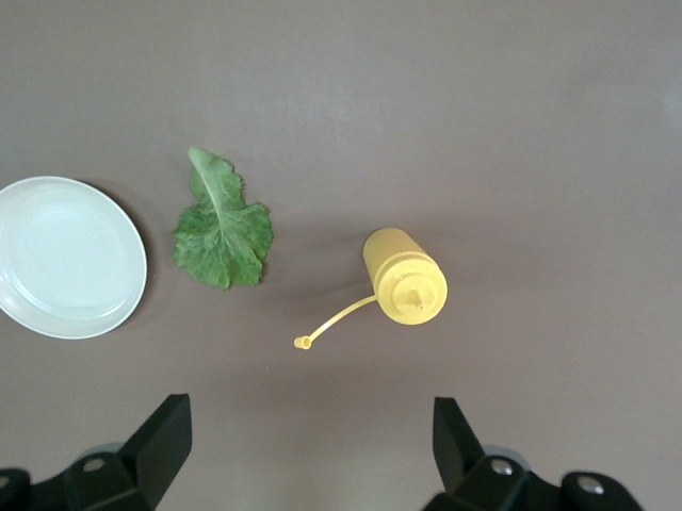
(1) Which is closer: the mustard bottle located at <406, 277>, the lettuce leaf located at <221, 227>? Reply in plain English.
Solution: Looking at the mustard bottle located at <406, 277> and the lettuce leaf located at <221, 227>, what sits nearer the lens is the mustard bottle.
(2) Which is closer: the spot at <626, 434>, the spot at <464, 129>? Reply in plain English.
Solution: Looking at the spot at <626, 434> and the spot at <464, 129>, what sits nearer the lens is the spot at <464, 129>.
(3) Along the viewing direction, how far away is the spot at <28, 144>? Reply in plain English.
Solution: In camera coordinates, the spot at <28, 144> has a depth of 18.9 inches.
(4) At what distance from the camera does the spot at <443, 319> appear? Reply in plain English.
Solution: Seen from the camera, the spot at <443, 319> lies at a depth of 21.5 inches.
(5) In the actual world, the spot at <443, 319> is how far from the lettuce leaf located at <221, 227>? Reply in plain English.
Solution: The distance of the spot at <443, 319> from the lettuce leaf located at <221, 227> is about 12.1 inches.
(6) Camera distance of the spot at <298, 116>? Reply in plain English.
Solution: The estimated depth of the spot at <298, 116> from the camera is 19.0 inches.
(7) Give me the depth of the spot at <620, 65>. Reply in plain English.
Solution: Looking through the camera, the spot at <620, 65> is about 18.9 inches away.
(8) Distance of the spot at <567, 307> from the lens? Reply in plain English.
Solution: The range from the camera to the spot at <567, 307> is 21.6 inches.
